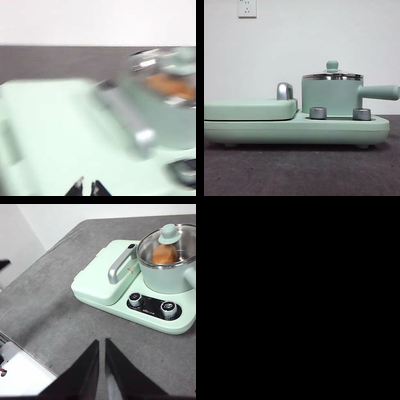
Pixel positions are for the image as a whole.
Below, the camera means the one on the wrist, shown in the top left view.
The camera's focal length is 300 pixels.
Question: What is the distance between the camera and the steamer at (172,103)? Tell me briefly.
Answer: Measured from the camera, the steamer at (172,103) is 40.6cm away.

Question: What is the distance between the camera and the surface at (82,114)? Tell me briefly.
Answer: Measured from the camera, the surface at (82,114) is 42.0cm away.

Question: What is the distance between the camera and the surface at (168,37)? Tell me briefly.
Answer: Measured from the camera, the surface at (168,37) is 100.1cm away.

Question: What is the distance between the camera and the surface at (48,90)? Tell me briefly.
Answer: Measured from the camera, the surface at (48,90) is 45.1cm away.

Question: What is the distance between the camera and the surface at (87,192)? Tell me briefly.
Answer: Measured from the camera, the surface at (87,192) is 30.5cm away.

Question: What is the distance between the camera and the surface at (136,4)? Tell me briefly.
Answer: Measured from the camera, the surface at (136,4) is 87.3cm away.

